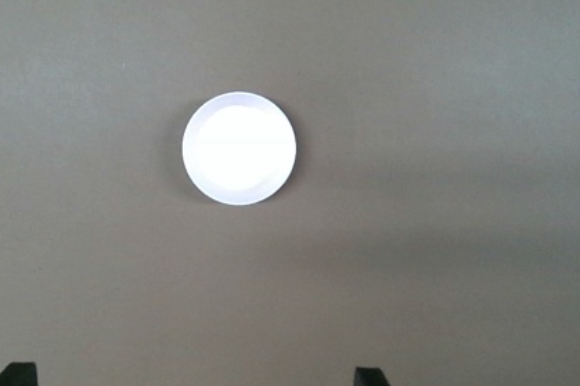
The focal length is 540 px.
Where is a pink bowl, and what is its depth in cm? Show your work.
Pixel: (238, 148)
Endpoints: (182, 148), (296, 148)
Size in pixels = 296 − 182 = 114 px
True size ≈ 12.5 cm
Distance = focal length × true size ÷ size in pixels = 540 × 12.5 ÷ 114 = 59.2 cm
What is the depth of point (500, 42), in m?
0.587
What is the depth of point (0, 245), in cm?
62.5
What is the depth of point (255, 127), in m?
0.596
